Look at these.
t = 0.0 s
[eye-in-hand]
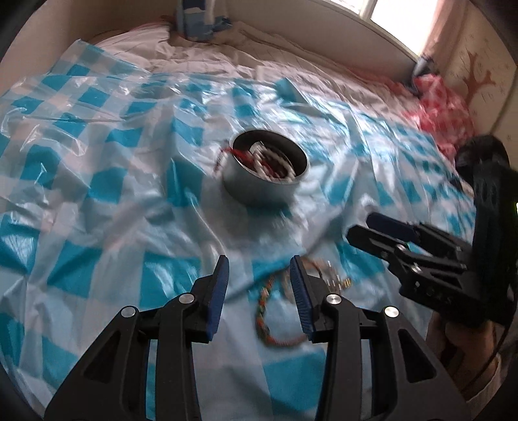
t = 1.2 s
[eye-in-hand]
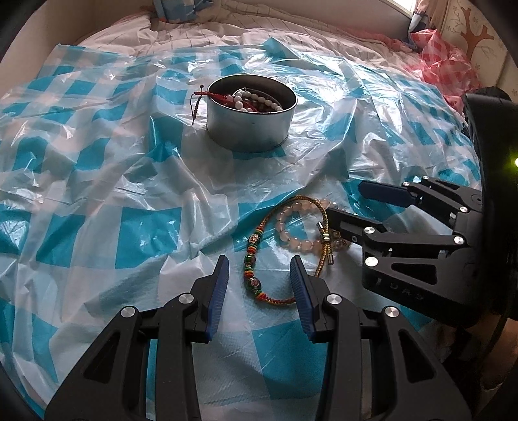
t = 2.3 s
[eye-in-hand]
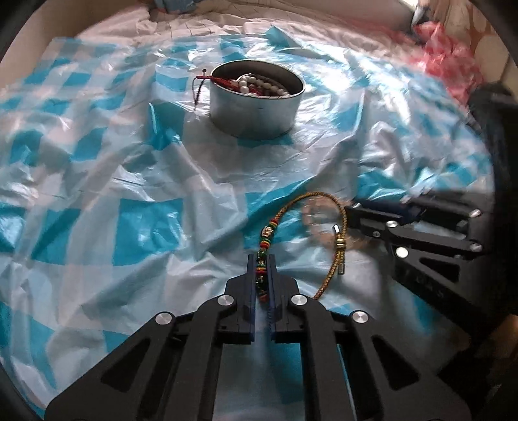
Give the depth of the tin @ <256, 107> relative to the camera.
15.6 centimetres
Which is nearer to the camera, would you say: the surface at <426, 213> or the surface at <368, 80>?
the surface at <426, 213>
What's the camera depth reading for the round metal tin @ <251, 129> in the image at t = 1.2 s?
17.7 centimetres
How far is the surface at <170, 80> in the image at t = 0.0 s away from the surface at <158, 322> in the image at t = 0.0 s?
50.2 centimetres
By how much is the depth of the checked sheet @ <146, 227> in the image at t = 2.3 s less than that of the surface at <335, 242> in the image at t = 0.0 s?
8.9 centimetres
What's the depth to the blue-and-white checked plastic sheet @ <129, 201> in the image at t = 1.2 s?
15.1 centimetres
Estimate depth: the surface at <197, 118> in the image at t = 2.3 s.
17.9 centimetres
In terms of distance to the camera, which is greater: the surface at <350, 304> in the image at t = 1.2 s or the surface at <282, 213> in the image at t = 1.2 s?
the surface at <282, 213> in the image at t = 1.2 s
